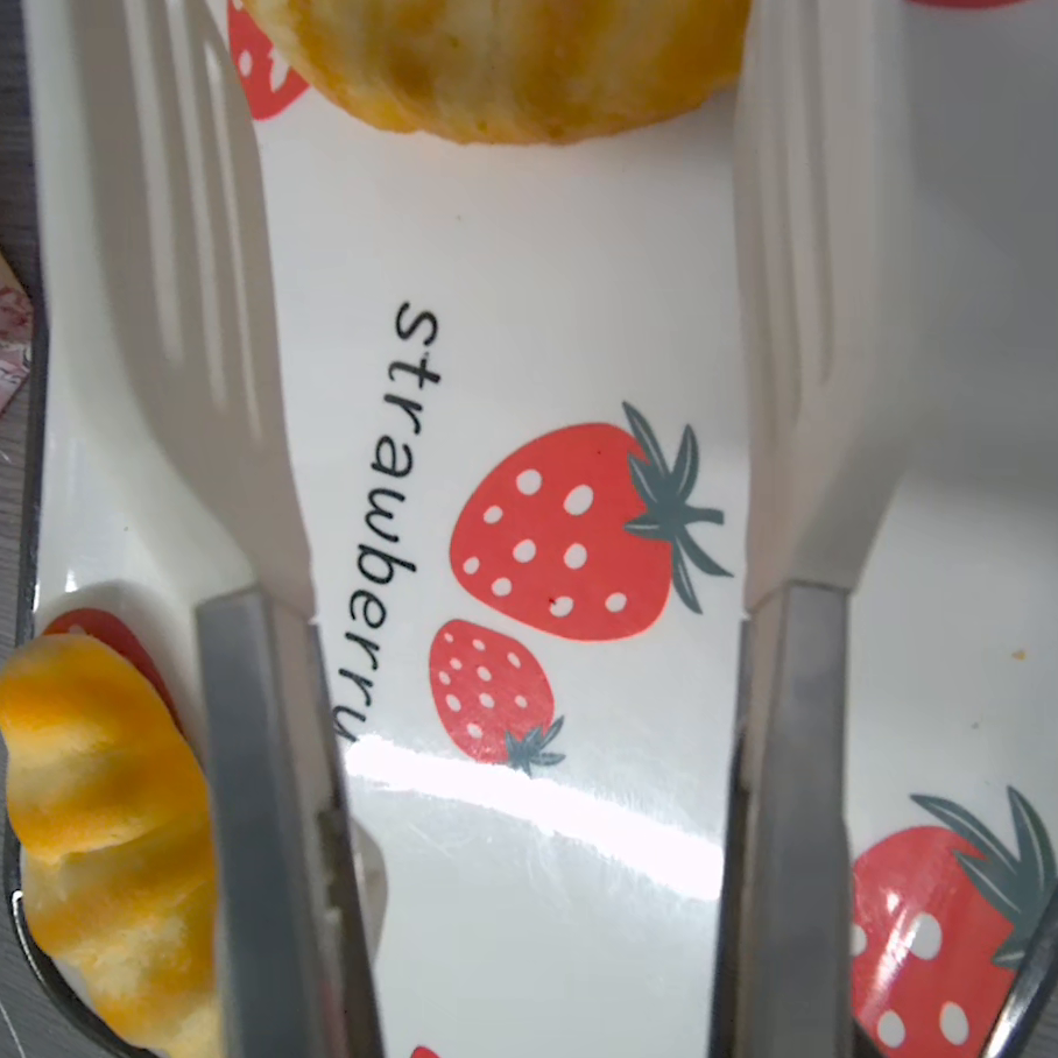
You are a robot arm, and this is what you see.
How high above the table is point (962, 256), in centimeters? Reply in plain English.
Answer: It's 0.0 centimetres up.
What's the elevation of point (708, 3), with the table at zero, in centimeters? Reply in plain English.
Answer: It's 2.8 centimetres up.
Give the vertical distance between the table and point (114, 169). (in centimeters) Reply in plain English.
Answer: It's 11.3 centimetres up.
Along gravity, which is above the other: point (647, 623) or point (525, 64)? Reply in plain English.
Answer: Point (525, 64) is higher.
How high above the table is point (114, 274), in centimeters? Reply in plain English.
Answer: Its height is 11.6 centimetres.
